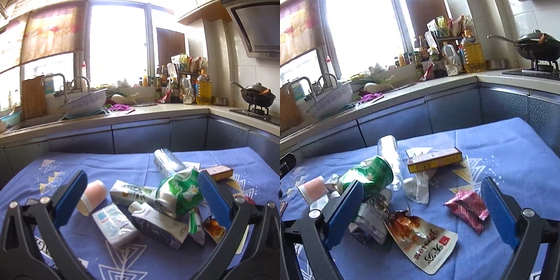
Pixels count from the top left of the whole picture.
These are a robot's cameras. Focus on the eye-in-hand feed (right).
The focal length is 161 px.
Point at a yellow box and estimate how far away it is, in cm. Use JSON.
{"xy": [435, 161], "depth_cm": 34.7}
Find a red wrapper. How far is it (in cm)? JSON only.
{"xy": [468, 208], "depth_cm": 24.5}
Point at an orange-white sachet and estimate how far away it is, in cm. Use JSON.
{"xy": [425, 242], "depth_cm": 21.7}
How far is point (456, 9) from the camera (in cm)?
110.5
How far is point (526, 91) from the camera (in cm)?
61.4
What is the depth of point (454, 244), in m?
0.21
